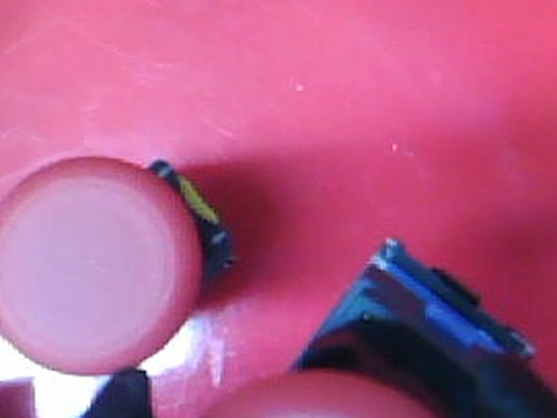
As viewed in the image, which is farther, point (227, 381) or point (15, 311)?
point (227, 381)

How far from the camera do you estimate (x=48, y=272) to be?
175 mm

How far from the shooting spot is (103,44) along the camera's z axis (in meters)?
0.257

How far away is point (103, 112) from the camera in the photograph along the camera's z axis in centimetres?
25.5

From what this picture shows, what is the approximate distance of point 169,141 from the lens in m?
0.255

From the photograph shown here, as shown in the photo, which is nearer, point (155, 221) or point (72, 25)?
point (155, 221)

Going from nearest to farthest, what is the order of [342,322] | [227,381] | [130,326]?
[342,322] → [130,326] → [227,381]

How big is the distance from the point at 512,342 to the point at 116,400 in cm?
5.7

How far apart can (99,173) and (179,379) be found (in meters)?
0.089

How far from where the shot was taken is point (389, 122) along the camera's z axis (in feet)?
0.841

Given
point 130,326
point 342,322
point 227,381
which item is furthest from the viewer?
point 227,381

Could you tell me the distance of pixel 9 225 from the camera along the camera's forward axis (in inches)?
6.93

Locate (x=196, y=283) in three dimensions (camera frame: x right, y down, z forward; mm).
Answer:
(-14, 13, 179)

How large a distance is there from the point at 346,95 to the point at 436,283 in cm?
12.7

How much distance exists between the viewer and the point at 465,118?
0.841 ft

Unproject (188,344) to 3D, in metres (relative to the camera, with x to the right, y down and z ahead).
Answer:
(-0.022, 0.033, 0.251)

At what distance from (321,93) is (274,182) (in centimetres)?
2.6

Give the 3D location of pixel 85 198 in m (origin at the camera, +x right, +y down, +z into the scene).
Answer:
(-0.033, -0.002, 0.176)

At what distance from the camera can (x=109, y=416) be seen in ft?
0.331

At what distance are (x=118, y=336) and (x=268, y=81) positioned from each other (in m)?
0.101

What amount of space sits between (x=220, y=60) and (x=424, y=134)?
0.055 meters

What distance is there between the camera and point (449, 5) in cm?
25.8

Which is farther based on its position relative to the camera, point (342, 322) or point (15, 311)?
point (15, 311)
